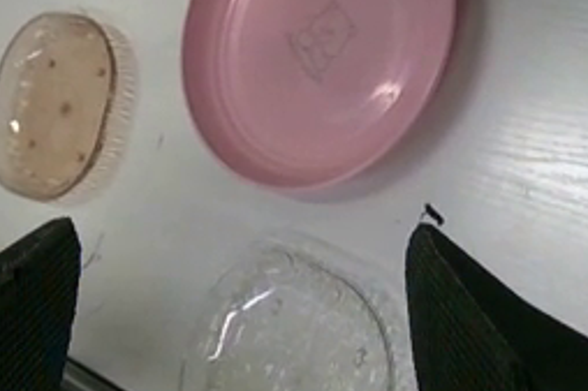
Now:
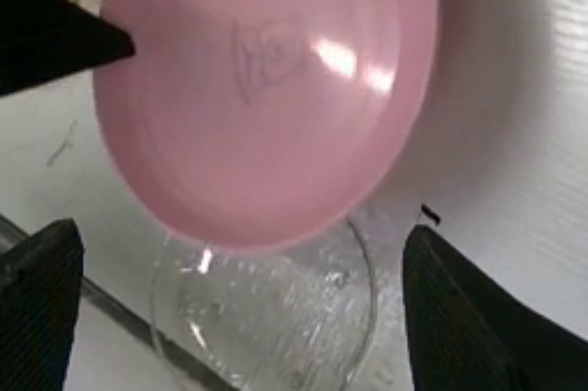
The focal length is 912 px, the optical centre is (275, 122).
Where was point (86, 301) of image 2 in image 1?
out of view
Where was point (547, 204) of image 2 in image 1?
[541, 270]
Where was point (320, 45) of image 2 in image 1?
moved
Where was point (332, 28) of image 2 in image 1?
moved
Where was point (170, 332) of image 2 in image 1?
out of view
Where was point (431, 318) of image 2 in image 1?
on the gripper
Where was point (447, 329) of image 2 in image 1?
on the gripper
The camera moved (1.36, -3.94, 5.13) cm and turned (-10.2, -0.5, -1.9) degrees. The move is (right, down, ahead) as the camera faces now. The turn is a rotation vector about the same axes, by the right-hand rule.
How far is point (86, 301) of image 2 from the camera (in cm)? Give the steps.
In image 1: out of view, so can't triangulate
Estimated depth ≈ 58.1 cm
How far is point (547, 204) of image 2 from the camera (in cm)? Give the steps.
In image 1: (541, 270)
Lens distortion: small
With the camera's turn undone = (541, 270) rotated by (10.2, 0.5, 1.9) degrees = (544, 115)
Parallax in y = 115 - 204 = -89 px
Pixels from centre = 115 - 122 = -7 px
Depth = (focal length × move down - pixels from centre × move ahead) / parallax = (912 × (-3.94) - (-7) × 5.13) / (-89) = (-3593.28 - (-35.91)) / (-89) = -3557.37 / (-89) = 40.0 cm
